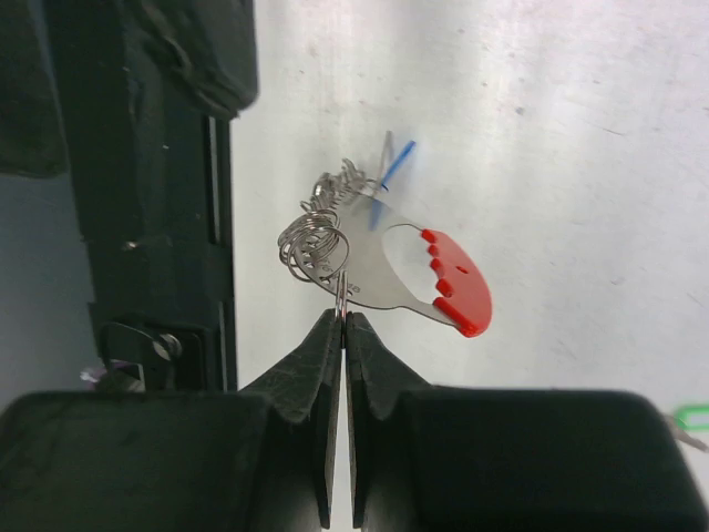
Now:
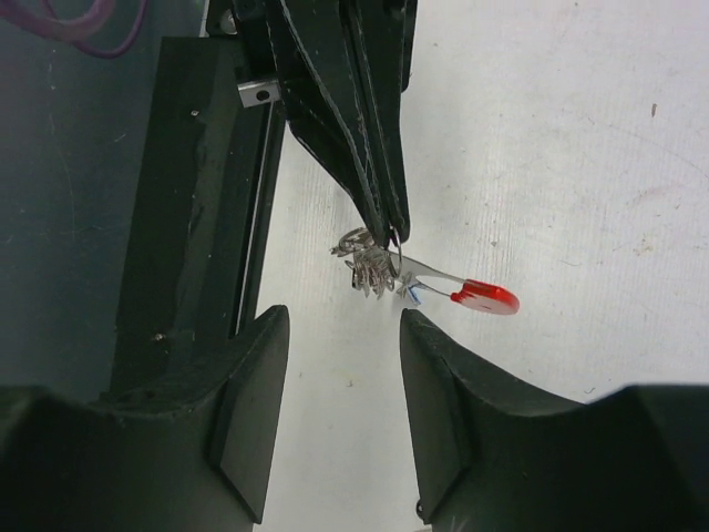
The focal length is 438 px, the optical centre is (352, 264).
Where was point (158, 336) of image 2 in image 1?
[130, 244]
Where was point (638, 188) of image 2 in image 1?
out of view
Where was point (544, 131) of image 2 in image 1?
out of view
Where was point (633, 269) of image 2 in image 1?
[700, 136]
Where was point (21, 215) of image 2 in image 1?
out of view
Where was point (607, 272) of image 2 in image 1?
[665, 141]
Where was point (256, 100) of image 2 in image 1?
moved
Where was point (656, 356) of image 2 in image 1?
[705, 241]
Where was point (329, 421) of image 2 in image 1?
hidden
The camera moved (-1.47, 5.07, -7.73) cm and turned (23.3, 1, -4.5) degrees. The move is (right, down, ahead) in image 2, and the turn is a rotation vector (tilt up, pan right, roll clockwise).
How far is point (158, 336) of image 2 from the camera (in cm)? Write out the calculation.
Same point in image 1: (130, 244)
Lens distortion: small
With the camera's turn undone = (130, 244) rotated by (-23.3, -1, 4.5) degrees = (102, 410)
Disparity in y = 410 - 336 = 74 px
Pixels from centre = 410 - 264 = 146 px
Depth = (focal length × move down - pixels from centre × move ahead) / disparity = (438 × 5.07 - 146 × (-7.73)) / 74 = (2220.66 - (-1128.58)) / 74 = 3349.24 / 74 = 45.3 cm
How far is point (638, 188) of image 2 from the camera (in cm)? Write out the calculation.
Same point in image 1: out of view, so can't triangulate
Estimated depth ≈ 38.8 cm
